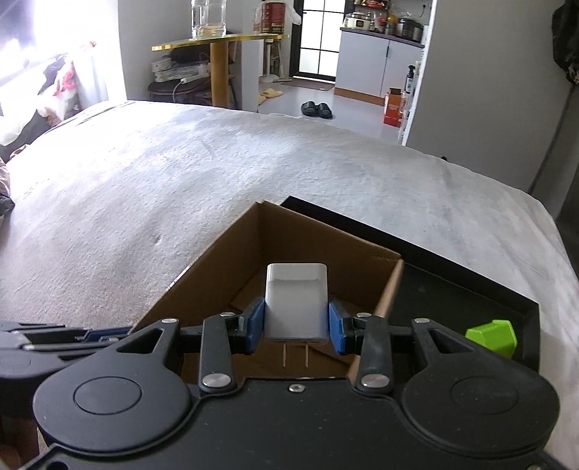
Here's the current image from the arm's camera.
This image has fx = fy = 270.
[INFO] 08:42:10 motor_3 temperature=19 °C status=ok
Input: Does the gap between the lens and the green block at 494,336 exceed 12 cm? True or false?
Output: true
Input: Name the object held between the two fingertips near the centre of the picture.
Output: A white plug charger
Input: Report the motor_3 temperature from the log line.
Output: The motor_3 temperature is 19 °C.
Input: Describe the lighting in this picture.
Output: Soft daylight fills the room, with the left side looking especially bright.
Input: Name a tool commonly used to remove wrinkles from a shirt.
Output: A clothes iron
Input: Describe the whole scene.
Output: A black gripper with blue fingertips holds a small white object with two thin metal prongs above an open cardboard box. The box sits on a pale covered surface next to a black tray with a green item in it. Behind it are a wooden table, a pair of dark shoes on the floor and a white cabinet.
